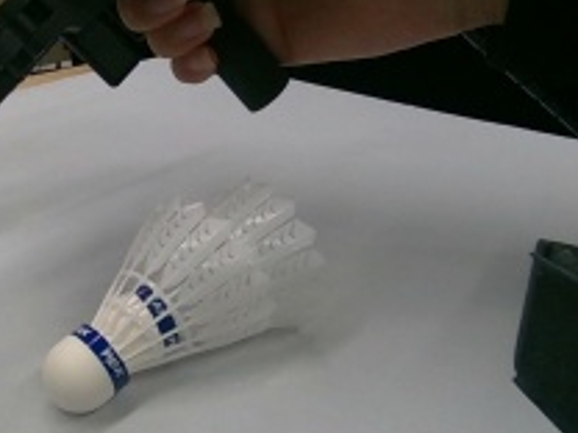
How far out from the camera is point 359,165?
1.398ft

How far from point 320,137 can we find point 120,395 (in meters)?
0.304

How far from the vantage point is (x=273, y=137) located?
18.28 inches

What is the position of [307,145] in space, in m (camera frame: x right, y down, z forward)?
(0.011, -0.052, 0.454)

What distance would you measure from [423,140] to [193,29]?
267 mm

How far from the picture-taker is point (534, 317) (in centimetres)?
9.4

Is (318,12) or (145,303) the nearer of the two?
(145,303)

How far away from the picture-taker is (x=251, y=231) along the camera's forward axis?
0.756 feet

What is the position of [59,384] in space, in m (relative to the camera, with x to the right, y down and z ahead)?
(-0.075, 0.056, 0.188)

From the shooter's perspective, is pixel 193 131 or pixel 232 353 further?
pixel 193 131

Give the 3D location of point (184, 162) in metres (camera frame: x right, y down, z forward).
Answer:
(-0.071, -0.037, 0.405)

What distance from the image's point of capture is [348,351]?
24.8 centimetres

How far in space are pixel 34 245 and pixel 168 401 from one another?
127 millimetres

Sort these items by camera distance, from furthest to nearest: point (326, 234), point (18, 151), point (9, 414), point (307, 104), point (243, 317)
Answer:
point (307, 104)
point (18, 151)
point (326, 234)
point (243, 317)
point (9, 414)

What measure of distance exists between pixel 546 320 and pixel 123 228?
0.255 metres

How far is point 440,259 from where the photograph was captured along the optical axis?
1.060 feet

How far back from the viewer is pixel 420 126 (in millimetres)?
512

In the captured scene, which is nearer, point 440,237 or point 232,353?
point 232,353

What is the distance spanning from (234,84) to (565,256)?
20.5 centimetres

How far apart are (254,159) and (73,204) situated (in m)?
0.135

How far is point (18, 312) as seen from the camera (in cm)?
24.1

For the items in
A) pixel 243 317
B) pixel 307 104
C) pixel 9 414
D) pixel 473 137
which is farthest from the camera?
pixel 307 104

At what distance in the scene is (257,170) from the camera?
40.4 centimetres
